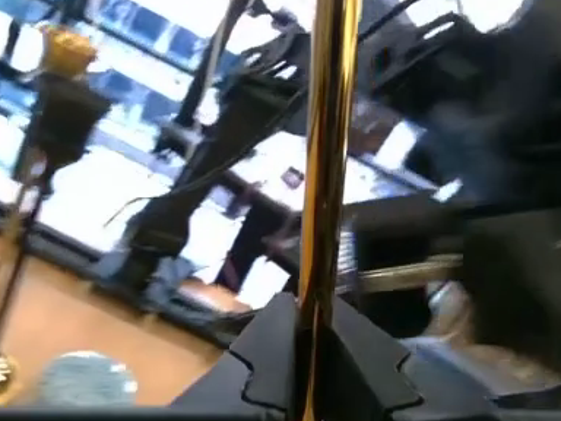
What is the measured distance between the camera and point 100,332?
2.102 feet

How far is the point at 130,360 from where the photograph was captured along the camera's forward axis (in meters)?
0.62

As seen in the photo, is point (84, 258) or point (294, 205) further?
point (294, 205)

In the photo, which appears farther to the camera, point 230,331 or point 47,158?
point 230,331

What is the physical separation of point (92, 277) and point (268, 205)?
45.5cm

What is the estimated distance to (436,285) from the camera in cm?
18.9

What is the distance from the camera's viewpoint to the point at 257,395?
0.06 metres

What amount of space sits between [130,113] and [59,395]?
337.6 cm

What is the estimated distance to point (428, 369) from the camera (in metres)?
0.07

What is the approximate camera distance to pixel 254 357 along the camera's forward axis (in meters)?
0.07

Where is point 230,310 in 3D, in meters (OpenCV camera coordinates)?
(-0.090, 0.177, 0.823)

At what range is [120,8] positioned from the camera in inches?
130.14

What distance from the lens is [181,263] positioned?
830 mm

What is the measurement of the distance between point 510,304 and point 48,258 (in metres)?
0.70

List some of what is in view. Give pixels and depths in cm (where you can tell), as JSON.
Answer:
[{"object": "gold stem", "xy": [311, 278]}, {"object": "pale blue round", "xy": [89, 380], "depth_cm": 31.2}]

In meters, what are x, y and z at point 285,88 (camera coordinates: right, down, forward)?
(0.005, -0.129, 0.509)

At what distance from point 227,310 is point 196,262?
0.14 meters

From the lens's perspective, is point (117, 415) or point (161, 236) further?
point (161, 236)
